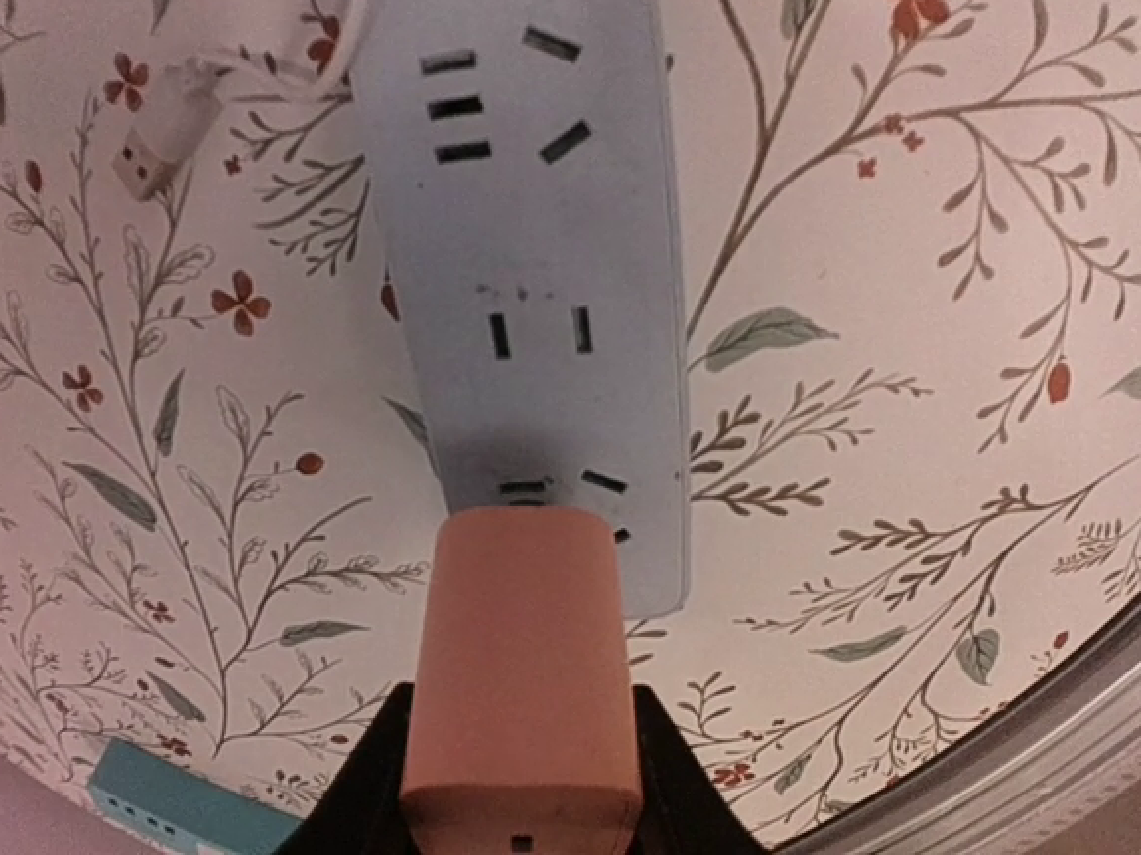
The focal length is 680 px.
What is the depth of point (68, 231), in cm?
13.5
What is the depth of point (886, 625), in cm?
15.9
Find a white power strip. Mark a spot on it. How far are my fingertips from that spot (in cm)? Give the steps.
Where the fingertips would meet: at (521, 719), depth ≈ 9.3 cm
White power strip: at (510, 72), depth ≈ 8.5 cm
Ahead = object depth - fingertip depth = 8.5 - 9.3 = -0.8 cm
Right of the fingertips ≈ -0.1 cm
Down from the fingertips ≈ -9.2 cm
Straight-line distance = √(ahead² + right² + down²) = √((-0.8)² + (-0.1)² + (-9.2)²) = 9.2 cm
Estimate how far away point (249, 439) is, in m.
0.155
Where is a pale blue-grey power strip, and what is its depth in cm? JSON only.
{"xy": [139, 790], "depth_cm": 24.3}
